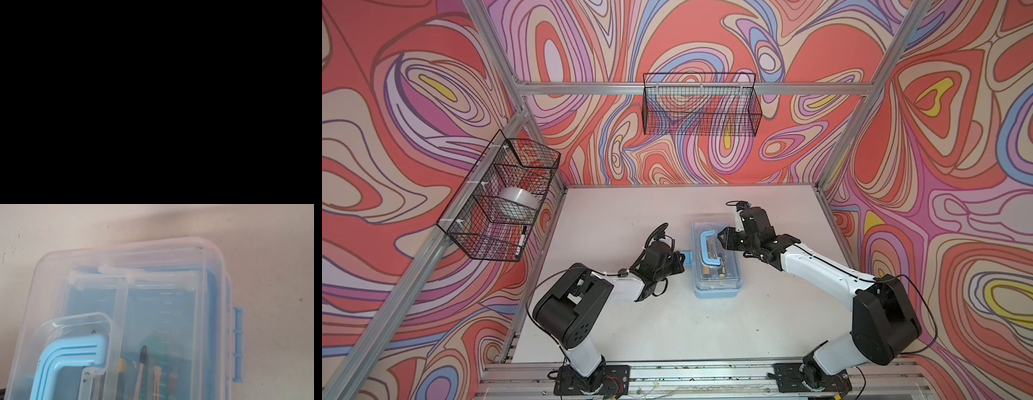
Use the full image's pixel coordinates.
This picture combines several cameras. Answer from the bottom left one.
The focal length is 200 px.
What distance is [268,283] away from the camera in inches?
9.23

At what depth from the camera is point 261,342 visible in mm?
221

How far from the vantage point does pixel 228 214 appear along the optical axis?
0.265m

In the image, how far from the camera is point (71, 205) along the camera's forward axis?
13.17 inches

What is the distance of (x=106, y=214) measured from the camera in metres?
0.309

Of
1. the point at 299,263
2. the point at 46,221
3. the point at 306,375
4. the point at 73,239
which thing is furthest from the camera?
the point at 46,221

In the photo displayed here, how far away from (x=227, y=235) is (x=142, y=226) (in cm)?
10.7

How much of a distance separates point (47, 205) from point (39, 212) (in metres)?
0.021

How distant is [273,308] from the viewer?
0.747 ft

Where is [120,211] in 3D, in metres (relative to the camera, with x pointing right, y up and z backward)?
(-0.058, 0.129, -0.305)

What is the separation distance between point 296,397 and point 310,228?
15.5cm

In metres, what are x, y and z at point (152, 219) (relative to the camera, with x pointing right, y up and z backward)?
(-0.009, 0.107, -0.287)

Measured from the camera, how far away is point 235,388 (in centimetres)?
21.4

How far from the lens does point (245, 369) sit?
0.713 feet

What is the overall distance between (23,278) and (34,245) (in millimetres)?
62

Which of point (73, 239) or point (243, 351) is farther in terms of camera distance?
point (73, 239)

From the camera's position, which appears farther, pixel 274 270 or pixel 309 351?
pixel 274 270
